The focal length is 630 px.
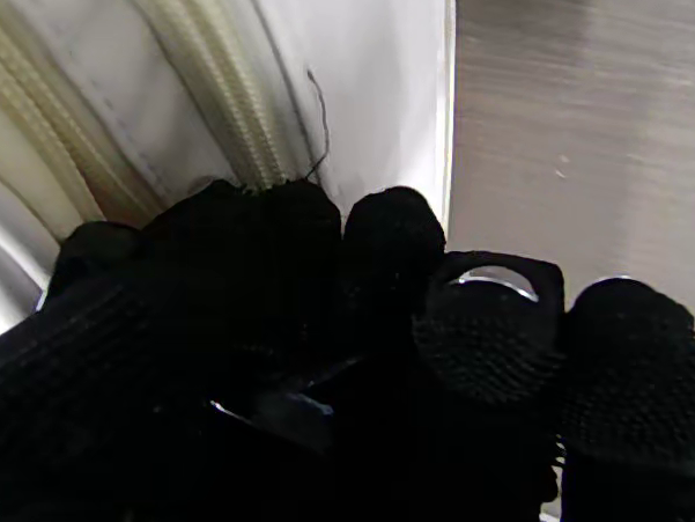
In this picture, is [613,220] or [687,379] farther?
[613,220]

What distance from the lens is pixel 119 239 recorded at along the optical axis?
10.4 cm

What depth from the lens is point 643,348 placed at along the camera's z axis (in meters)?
0.101

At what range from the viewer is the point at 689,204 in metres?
0.175

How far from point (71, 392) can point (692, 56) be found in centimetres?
13.5

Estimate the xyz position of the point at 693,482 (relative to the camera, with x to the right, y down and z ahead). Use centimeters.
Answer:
(5.2, 3.3, 10.2)

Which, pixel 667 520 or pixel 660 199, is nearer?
pixel 667 520

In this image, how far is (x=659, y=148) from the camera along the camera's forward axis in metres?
0.162

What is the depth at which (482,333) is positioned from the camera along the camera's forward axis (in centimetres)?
10.0

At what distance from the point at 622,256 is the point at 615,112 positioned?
6.1cm

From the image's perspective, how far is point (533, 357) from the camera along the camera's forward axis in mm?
101

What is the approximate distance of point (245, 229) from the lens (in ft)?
0.363

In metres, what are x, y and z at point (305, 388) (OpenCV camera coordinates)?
(-0.008, 0.022, 0.112)

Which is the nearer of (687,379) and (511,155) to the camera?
(687,379)

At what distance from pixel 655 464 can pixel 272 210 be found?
0.075 m

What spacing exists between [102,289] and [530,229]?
155mm

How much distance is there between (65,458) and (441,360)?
0.057 m

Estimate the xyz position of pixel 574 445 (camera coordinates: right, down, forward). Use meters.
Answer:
(0.035, 0.028, 0.103)

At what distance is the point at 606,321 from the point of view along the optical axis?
4.18 inches

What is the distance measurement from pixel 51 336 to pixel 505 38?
0.395 feet

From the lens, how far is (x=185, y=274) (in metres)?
0.095
